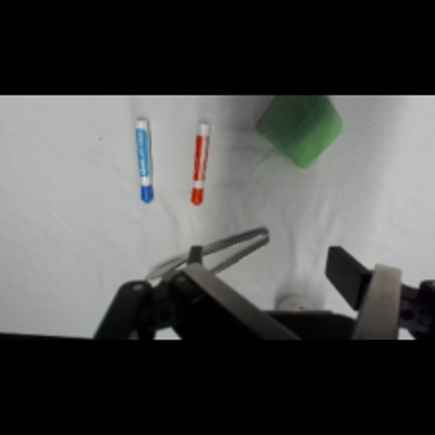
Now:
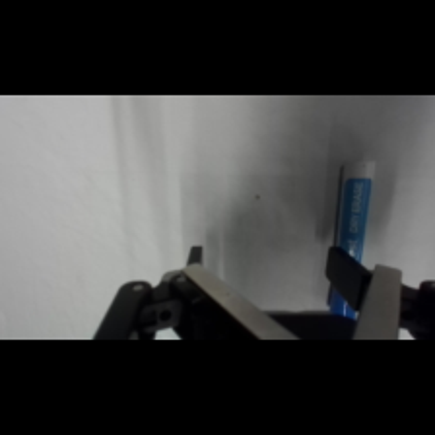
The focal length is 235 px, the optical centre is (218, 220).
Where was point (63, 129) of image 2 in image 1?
out of view
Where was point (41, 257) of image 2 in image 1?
out of view
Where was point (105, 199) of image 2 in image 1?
[13, 137]
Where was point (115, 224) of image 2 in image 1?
[22, 153]
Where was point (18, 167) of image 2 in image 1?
out of view
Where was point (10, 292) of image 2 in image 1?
out of view
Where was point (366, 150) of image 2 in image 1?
[146, 116]
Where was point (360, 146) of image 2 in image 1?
[144, 113]
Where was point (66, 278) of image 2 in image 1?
out of view
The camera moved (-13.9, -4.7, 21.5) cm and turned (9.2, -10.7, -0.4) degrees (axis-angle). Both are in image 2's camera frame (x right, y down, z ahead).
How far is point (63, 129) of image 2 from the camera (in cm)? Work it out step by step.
In image 1: out of view, so can't triangulate
Estimated depth ≈ 22.1 cm
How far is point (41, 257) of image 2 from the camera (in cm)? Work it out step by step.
In image 1: out of view, so can't triangulate
Estimated depth ≈ 26.2 cm
